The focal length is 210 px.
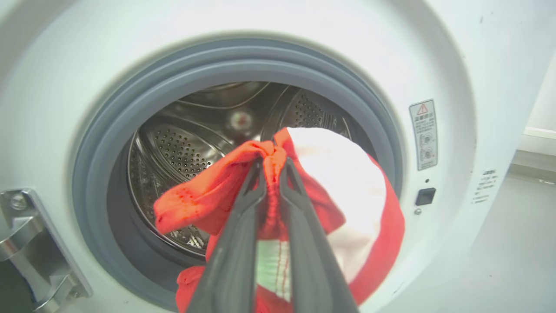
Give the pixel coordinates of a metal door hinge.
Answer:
(26, 243)

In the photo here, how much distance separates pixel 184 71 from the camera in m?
0.163

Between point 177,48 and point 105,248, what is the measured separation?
21.1cm

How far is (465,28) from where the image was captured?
16.7 centimetres

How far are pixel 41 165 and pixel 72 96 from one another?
72 millimetres

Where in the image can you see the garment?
[347,191]

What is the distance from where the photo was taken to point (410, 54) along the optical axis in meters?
0.184

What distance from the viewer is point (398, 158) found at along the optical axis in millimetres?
232

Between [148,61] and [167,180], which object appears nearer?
[148,61]

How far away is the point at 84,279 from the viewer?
8.87 inches

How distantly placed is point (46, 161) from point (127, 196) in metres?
0.108

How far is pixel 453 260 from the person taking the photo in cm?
30.3

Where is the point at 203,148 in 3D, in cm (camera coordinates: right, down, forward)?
(-20.5, -0.9, 60.7)

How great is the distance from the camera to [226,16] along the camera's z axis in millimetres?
153

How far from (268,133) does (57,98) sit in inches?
19.20

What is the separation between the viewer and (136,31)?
0.483ft

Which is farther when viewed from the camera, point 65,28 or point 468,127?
point 468,127

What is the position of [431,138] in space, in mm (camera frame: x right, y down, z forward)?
(168, -13, 229)
